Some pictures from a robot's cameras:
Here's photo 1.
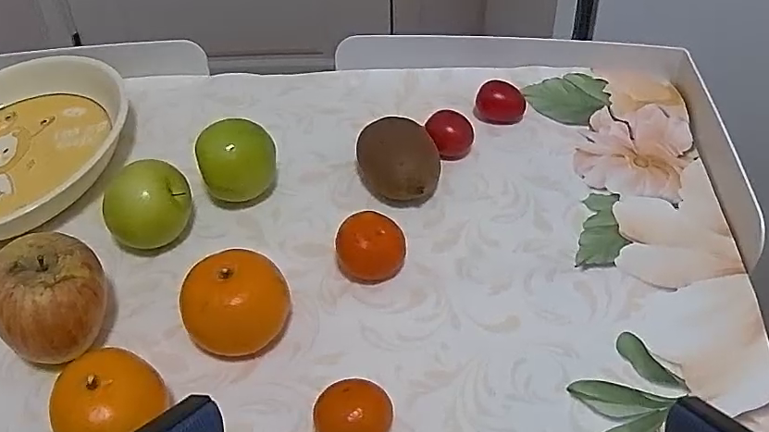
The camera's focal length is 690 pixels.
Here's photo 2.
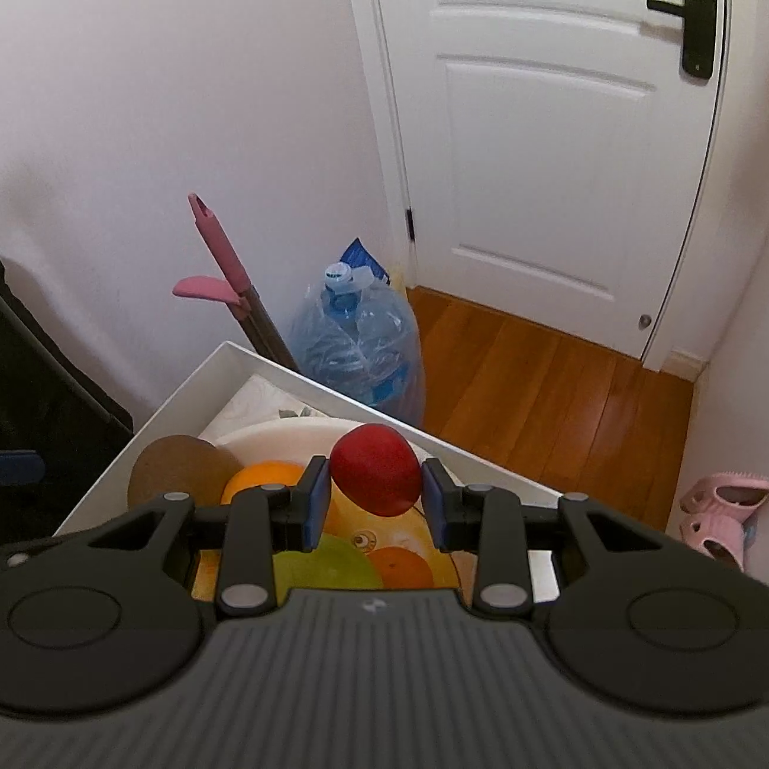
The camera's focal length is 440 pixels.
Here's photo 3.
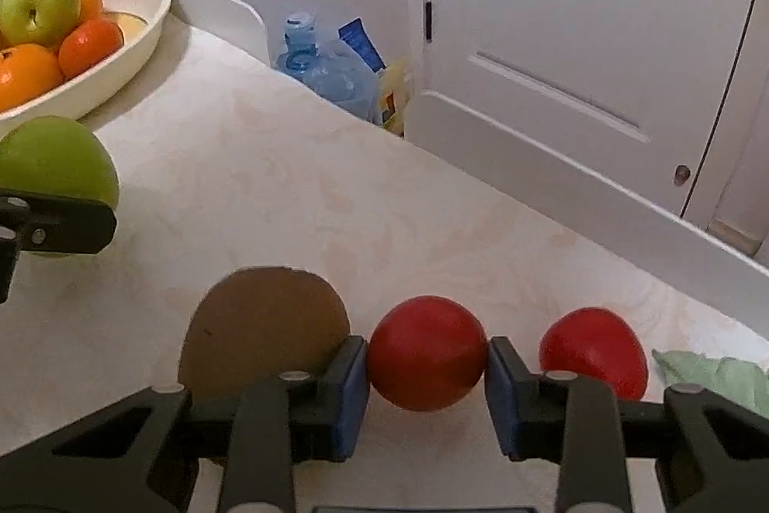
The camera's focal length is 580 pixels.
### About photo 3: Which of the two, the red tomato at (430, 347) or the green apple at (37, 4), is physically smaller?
the red tomato

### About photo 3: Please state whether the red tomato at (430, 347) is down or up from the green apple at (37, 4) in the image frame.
down

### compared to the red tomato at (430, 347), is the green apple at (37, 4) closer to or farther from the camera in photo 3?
farther

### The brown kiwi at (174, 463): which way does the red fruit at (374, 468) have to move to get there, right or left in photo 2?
left

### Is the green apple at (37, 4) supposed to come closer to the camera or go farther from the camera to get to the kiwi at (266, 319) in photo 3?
closer

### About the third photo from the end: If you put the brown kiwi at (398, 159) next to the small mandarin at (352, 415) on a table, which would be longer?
the brown kiwi

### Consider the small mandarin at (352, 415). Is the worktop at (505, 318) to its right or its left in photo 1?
right

